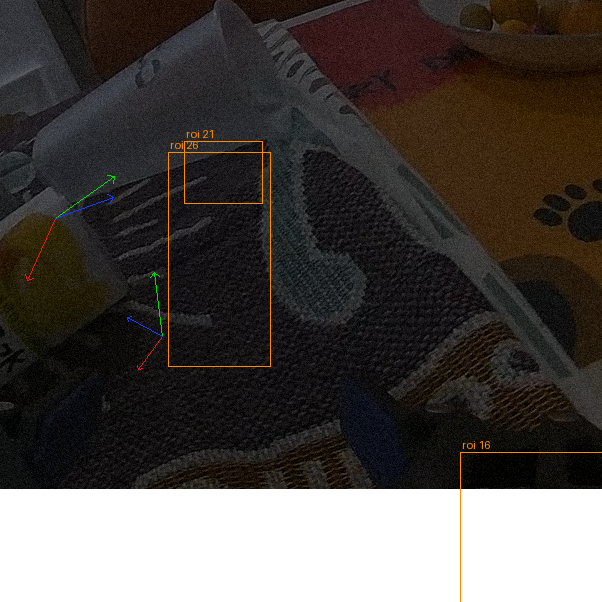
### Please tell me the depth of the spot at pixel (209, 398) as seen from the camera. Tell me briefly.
It's roughly 196 millimeters from the lens.

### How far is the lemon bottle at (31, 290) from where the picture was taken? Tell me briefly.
The camera is 206 millimeters from the lemon bottle at (31, 290).

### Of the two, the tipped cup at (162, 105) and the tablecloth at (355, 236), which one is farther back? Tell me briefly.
The tipped cup is further away.

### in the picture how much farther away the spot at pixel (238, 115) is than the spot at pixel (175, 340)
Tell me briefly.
Just about 64 millimeters.

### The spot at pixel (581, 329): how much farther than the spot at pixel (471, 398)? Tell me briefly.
Just about 34 millimeters.

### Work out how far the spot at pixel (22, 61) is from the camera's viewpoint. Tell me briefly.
The spot at pixel (22, 61) sits about 1490 millimeters away.

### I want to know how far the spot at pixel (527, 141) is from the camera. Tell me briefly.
Estimated at 284 millimeters.

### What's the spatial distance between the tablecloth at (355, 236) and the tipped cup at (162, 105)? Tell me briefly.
The distance is about 134 millimeters.

